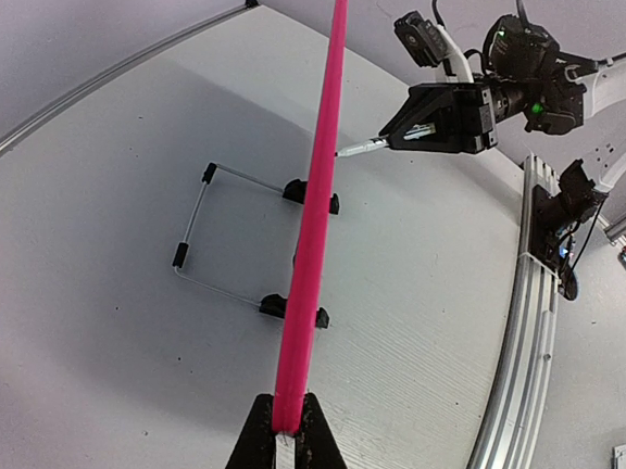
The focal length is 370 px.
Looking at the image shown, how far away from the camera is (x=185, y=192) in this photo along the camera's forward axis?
0.43m

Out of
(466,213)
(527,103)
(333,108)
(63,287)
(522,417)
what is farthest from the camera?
(466,213)

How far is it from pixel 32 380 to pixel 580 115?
0.66m

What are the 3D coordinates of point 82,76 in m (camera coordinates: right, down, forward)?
(-0.360, -0.246, 0.463)

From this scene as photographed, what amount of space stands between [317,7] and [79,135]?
0.59m

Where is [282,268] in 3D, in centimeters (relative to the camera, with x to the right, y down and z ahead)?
(-3.5, 3.9, 42.2)

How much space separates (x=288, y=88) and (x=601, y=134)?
2.206ft

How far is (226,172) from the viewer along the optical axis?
0.46 metres

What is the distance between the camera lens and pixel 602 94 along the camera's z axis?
33.5 cm

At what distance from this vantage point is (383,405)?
0.38m

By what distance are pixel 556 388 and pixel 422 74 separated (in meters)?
0.66

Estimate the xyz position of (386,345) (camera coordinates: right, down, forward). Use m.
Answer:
(0.086, 0.130, 0.413)

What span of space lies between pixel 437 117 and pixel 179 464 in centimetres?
41.4

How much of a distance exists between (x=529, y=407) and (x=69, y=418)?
0.55 metres

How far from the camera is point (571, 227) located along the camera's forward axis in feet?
1.93

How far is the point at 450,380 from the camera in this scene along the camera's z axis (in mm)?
416

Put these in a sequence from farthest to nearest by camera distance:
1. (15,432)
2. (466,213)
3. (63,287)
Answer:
(466,213)
(63,287)
(15,432)

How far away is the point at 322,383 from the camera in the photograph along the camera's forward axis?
36.7 cm

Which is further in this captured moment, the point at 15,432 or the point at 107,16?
the point at 107,16

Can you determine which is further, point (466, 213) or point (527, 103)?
point (466, 213)

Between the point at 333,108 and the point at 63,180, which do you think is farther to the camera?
the point at 63,180

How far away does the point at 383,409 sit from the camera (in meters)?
0.37

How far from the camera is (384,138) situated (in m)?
0.33
